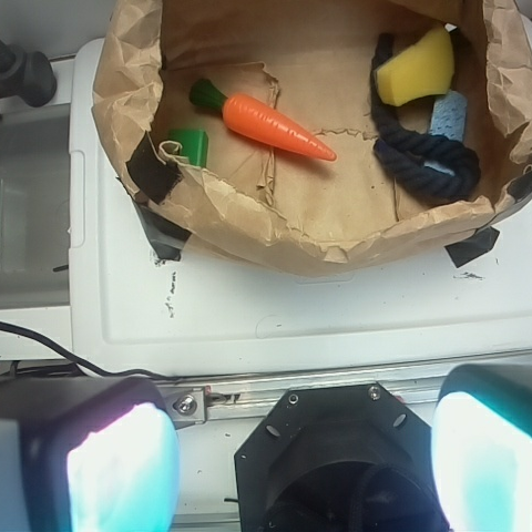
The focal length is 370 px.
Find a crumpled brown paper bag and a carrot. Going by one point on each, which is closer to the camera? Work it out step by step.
Crumpled brown paper bag: at (285, 237), depth ≈ 17.1 cm
Carrot: at (274, 123), depth ≈ 27.5 cm
Compare the depths: 17.1 < 27.5
Answer: crumpled brown paper bag
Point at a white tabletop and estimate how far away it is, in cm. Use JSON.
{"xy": [319, 305], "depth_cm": 29.3}
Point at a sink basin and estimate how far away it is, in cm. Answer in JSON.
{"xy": [10, 222], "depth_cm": 32.8}
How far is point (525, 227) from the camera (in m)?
0.293
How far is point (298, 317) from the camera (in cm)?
29.2
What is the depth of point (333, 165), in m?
0.298
